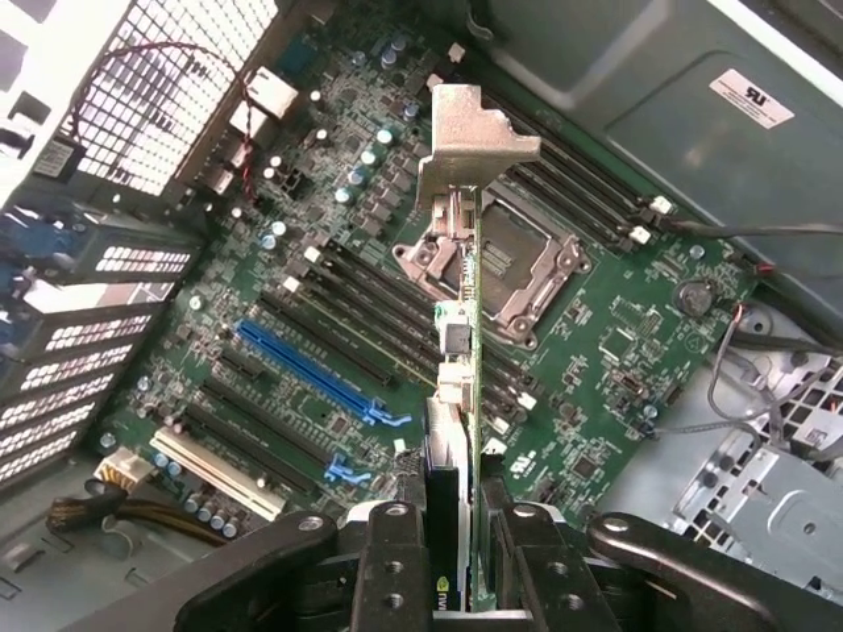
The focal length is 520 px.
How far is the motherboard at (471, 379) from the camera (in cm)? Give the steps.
Actual span ≈ 29.3 cm
Opposite edges: (216, 199), (613, 479)
Span in the image = √((613 − 216)² + (479 − 199)²) = 486 px
Depth = focal length × actual span / span in the image = 520 × 29.3 / 486 = 31.3 cm
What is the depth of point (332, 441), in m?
0.314
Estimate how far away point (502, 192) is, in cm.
30.3
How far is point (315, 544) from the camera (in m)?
0.097
